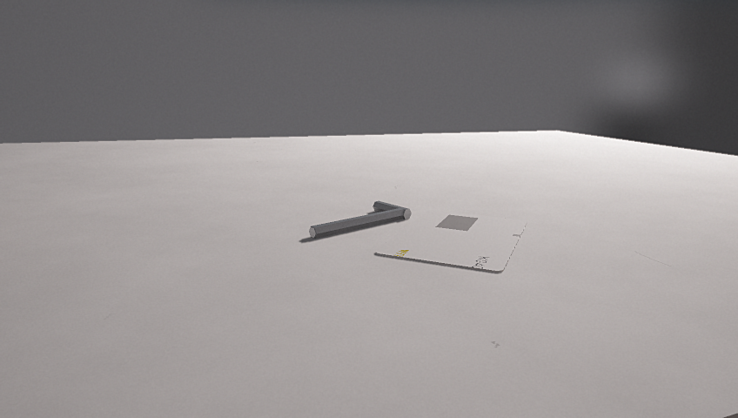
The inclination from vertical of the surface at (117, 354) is 90°.
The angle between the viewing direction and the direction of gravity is 76°.
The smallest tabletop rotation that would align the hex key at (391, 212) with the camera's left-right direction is 42°.
